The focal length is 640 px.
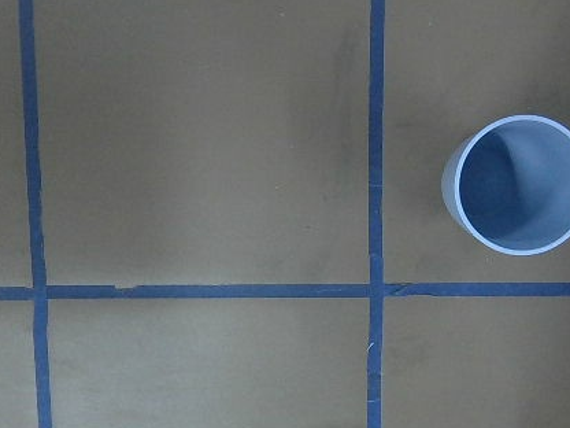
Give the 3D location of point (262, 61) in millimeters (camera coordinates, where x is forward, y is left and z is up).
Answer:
(455, 15, 106)

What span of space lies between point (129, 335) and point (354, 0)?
287 millimetres

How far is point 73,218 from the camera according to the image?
47.2 cm

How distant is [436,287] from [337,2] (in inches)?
8.37

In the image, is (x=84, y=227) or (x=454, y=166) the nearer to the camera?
(x=454, y=166)

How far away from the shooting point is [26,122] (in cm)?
46.9

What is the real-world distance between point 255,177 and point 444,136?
0.138 meters

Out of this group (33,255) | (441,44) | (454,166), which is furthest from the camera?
(33,255)

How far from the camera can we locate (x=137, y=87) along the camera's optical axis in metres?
0.462

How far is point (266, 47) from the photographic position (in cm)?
45.4

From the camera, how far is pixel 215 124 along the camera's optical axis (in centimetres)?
46.0

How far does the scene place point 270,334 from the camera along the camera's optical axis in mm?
468

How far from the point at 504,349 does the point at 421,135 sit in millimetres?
170

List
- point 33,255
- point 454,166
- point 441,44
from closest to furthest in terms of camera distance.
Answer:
point 454,166 < point 441,44 < point 33,255

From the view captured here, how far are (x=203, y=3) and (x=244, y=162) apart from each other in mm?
111

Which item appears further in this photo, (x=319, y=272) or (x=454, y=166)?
(x=319, y=272)

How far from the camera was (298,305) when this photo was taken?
1.525 feet

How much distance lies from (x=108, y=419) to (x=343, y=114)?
283 mm

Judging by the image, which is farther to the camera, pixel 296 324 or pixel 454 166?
pixel 296 324

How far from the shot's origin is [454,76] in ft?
1.467

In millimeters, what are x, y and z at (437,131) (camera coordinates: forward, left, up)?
(450, -109, 59)

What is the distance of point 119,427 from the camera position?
48.0cm

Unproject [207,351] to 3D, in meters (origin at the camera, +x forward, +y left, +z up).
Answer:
(0.472, 0.057, -0.102)
